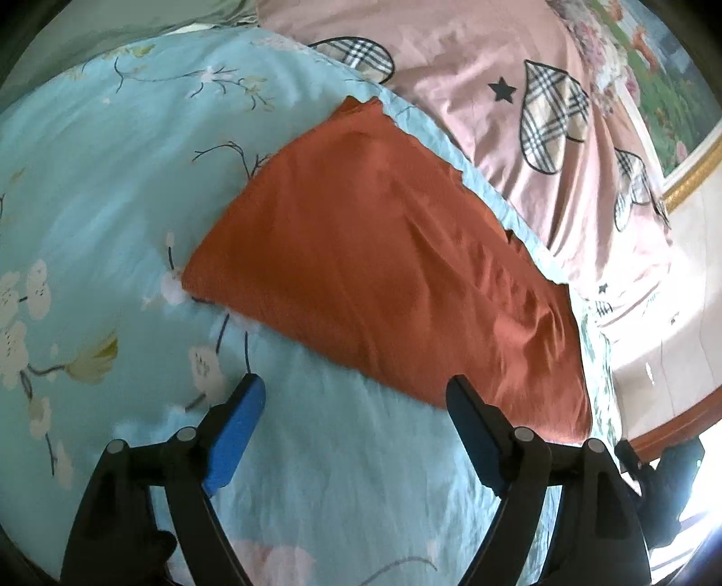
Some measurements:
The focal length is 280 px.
Could you work out the distance between pixel column 274, row 445 and pixel column 408, row 295 in cm? Number only.
12.2
Find a rust cloth. Give the pixel, then the depth in cm.
column 379, row 280, 17.1 cm
Any idea how far pixel column 240, row 178 is from the pink cover at column 519, row 135 in cm? Number only.
42.7
Any idea how far pixel column 481, row 361 is from pixel column 192, row 300 in cm? Number only.
20.1
